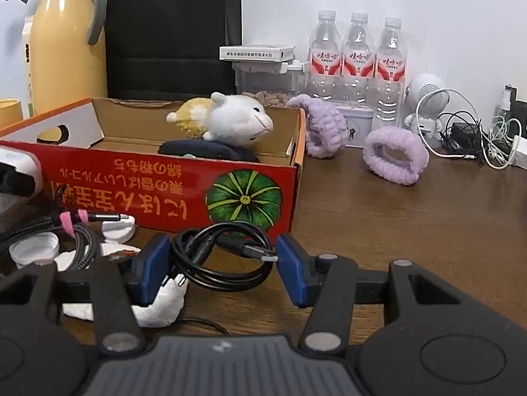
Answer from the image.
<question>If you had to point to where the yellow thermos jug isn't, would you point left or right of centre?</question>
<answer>Right</answer>
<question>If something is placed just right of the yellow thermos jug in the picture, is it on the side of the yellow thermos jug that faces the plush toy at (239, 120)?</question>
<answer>Yes</answer>
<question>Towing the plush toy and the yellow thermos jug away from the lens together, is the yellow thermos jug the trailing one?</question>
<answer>No</answer>
